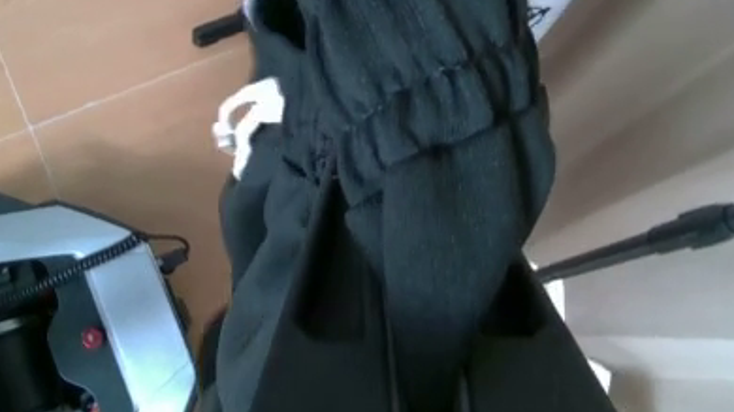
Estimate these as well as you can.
I want the one farther from the camera, point x=46, y=189 or point x=719, y=407.
Point x=46, y=189.
Nearer to camera: point x=100, y=164, or point x=159, y=347?
Point x=159, y=347.
From where this photo was taken, how far away is point x=209, y=6?
1370mm.
Tell me the distance from the viewpoint to point x=610, y=117.
903mm.
Please tell me the depth of point x=723, y=91 as seen from the camera.
702mm.
What's the length of the vector from point x=723, y=91 to point x=209, y=6?
1077mm.
